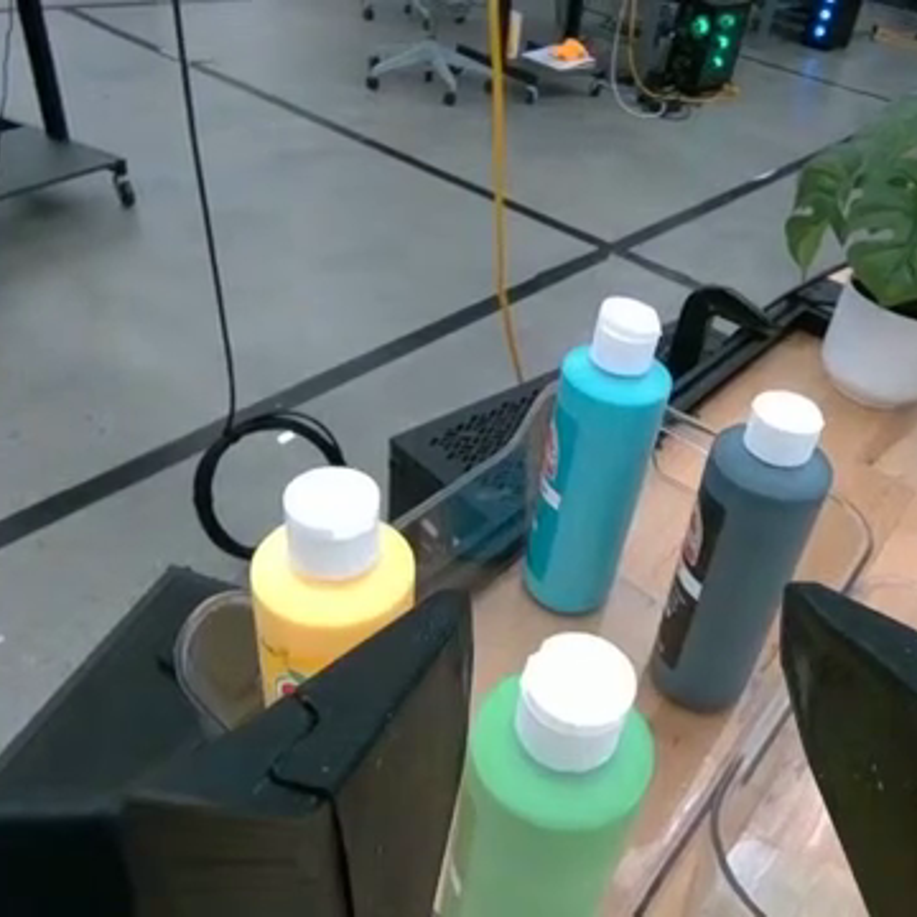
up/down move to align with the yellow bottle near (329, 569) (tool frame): down 0.052 m
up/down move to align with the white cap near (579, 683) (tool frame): down 0.059 m
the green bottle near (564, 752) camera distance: 0.196 m
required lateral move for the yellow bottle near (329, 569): left
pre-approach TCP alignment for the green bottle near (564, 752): left 0.006 m; down 0.076 m
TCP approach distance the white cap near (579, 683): 0.069 m
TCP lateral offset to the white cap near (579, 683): left 0.002 m
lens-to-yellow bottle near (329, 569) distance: 0.234 m
